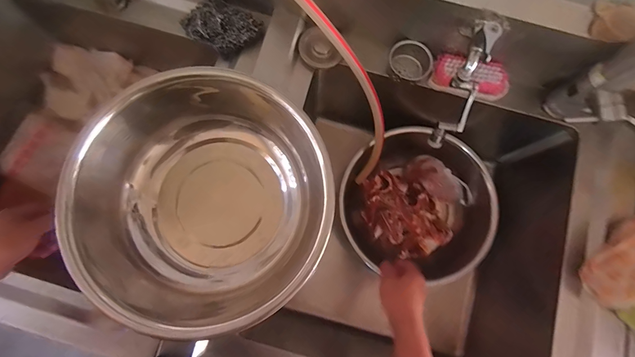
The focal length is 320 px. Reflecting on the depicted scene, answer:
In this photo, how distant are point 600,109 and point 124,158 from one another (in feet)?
2.35

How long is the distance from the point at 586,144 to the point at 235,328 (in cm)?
67.0

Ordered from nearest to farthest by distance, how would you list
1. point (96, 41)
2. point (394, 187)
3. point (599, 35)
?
point (599, 35) < point (394, 187) < point (96, 41)

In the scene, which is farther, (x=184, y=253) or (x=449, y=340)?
(x=449, y=340)

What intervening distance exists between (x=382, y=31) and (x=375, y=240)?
0.47 meters

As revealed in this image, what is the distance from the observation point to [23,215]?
1.555ft

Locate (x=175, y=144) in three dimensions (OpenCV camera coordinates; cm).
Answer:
(-22.4, -5.3, 51.0)

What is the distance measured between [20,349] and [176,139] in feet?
4.13

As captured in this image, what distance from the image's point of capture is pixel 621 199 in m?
0.57

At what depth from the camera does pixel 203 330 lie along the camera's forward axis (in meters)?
0.40

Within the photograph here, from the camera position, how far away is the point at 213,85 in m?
0.48

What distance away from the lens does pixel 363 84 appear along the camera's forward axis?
2.031ft

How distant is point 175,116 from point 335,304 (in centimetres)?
92.0

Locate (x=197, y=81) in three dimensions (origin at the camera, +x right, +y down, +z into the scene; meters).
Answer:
(-0.175, -0.141, 0.472)

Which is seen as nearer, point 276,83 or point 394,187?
point 276,83

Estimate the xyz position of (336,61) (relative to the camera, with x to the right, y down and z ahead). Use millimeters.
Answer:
(34, -213, 590)

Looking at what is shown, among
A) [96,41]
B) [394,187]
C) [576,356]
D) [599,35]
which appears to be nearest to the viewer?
[599,35]

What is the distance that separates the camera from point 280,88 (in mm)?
583

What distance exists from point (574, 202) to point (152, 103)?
71.6 cm

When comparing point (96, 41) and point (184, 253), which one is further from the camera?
point (96, 41)

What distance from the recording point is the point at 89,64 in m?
0.83

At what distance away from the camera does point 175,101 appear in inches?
18.88

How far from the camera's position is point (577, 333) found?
1.731 feet
